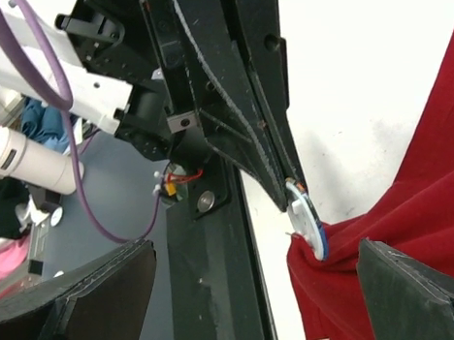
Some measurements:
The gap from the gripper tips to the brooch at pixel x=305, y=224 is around 1.4 inches.
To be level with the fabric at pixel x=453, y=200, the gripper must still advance 4.4 inches.
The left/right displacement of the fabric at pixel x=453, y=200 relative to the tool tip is 6.5 inches right.
